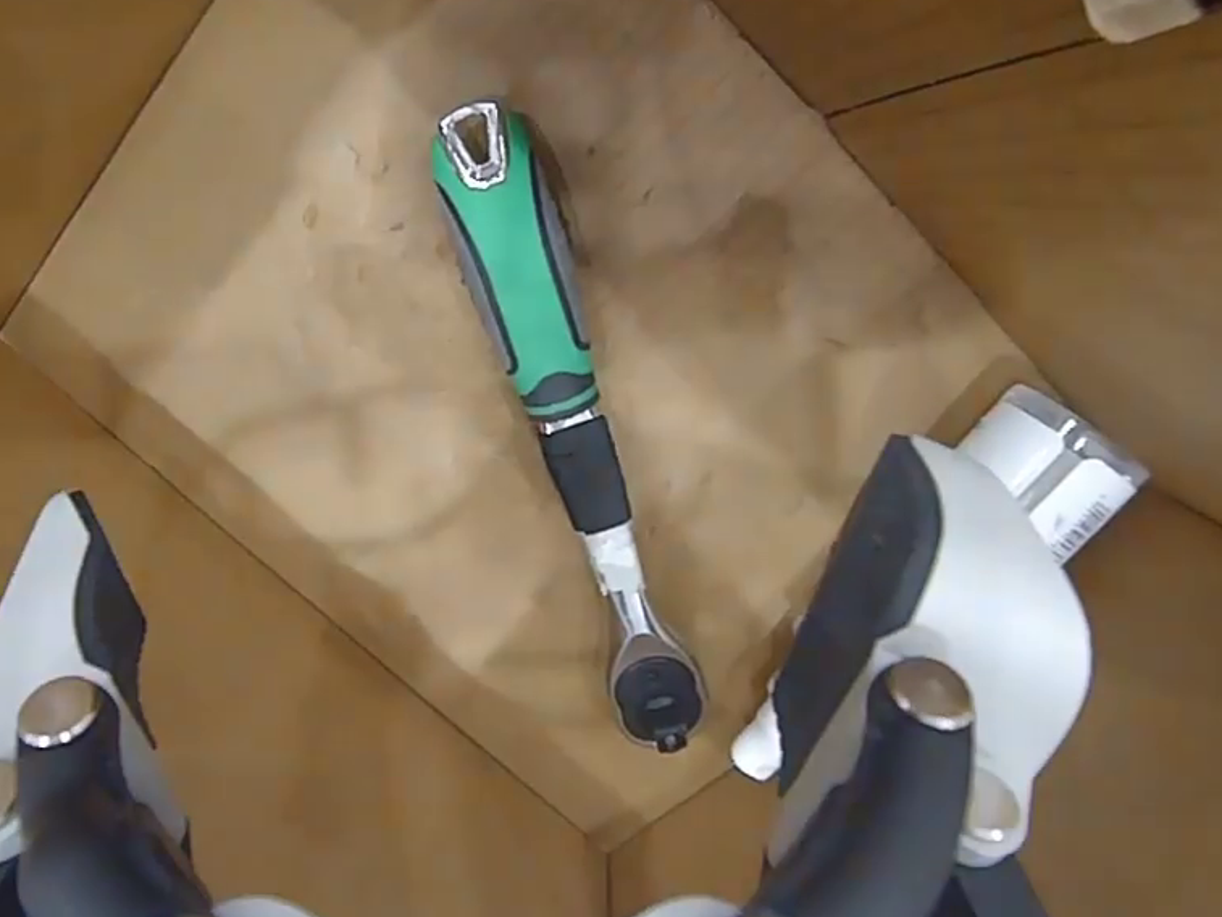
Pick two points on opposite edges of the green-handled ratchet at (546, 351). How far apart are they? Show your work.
Physical span ≈ 20.4 cm
Edge pixels: (464, 104), (679, 747)
Span in the image = √((679 - 464)² + (747 - 104)²) = 678 px
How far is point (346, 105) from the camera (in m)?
0.224
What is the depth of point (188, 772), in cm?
19.6
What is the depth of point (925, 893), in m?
0.066
